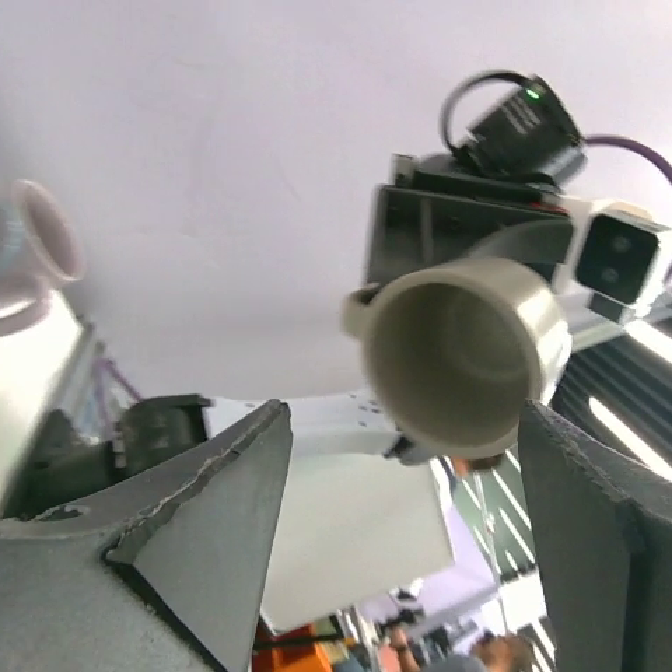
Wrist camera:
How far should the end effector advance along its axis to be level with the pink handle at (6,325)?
0.20 m
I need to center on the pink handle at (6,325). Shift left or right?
left
